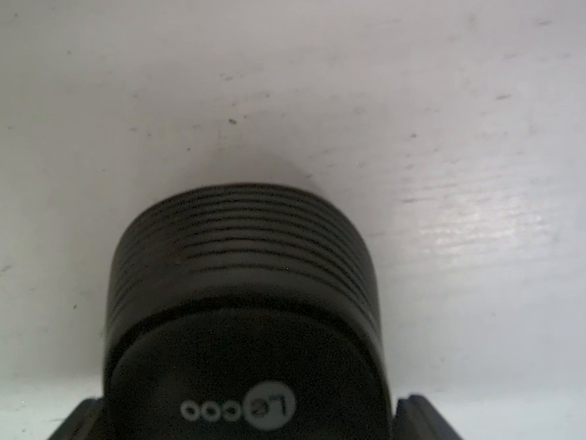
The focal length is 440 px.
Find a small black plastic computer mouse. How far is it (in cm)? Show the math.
Location: (248, 400)
Endpoints: (104, 375), (385, 375)
Apparent span = 385 - 104 = 281 px
Actual span: about 5.2 cm
Distance from the camera = focal length * actual span / apparent span = 440 * 5.2 / 281 = 8.1 cm
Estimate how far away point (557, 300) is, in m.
0.102
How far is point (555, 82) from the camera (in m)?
0.089
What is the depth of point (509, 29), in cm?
8.7
